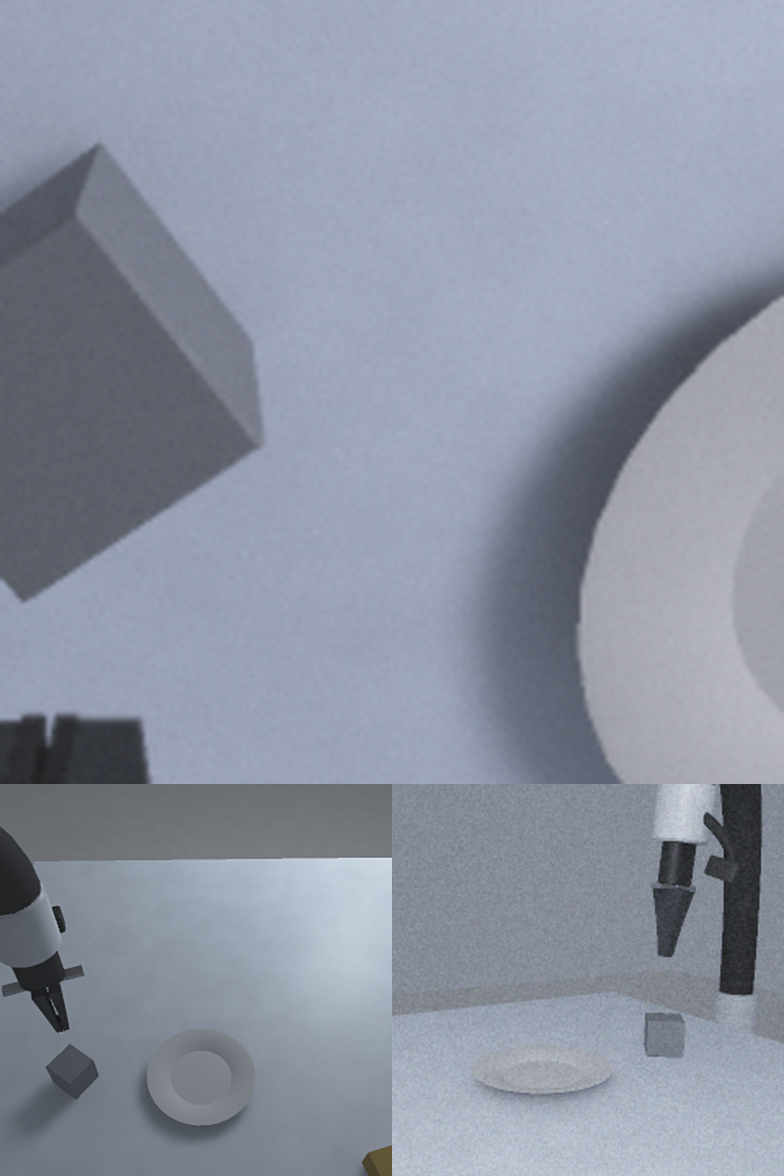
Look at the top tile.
### Along the viewing direction, how far away is the surface at <154, 709>, in millimetres? Use a full sentence.
The surface at <154, 709> appears at a camera distance of 283 millimeters.

### What is the distance between the camera and the cube located at <56, 374>, in millimetres? Use a full sentence.
The cube located at <56, 374> is at a depth of 196 millimeters.

### The surface at <358, 672> from the cube located at <56, 374>, distance, in millimetres? Use a full sentence.
A string stretched from the surface at <358, 672> to the cube located at <56, 374> would measure 120 millimeters.

### Along the viewing direction, how far away is the surface at <268, 629>, in millimetres? Tell me briefly.
The depth of the surface at <268, 629> is 279 millimeters.

### how far between the surface at <739, 268> and the surface at <154, 709>
I need it in millimetres. Use a full sentence.
The real-world distance between the surface at <739, 268> and the surface at <154, 709> is approximately 158 millimeters.

### Tell me the distance from the viewpoint to the surface at <358, 672>. I need it in millimetres. Use a full sentence.
The distance between the lens and the surface at <358, 672> is 287 millimeters.

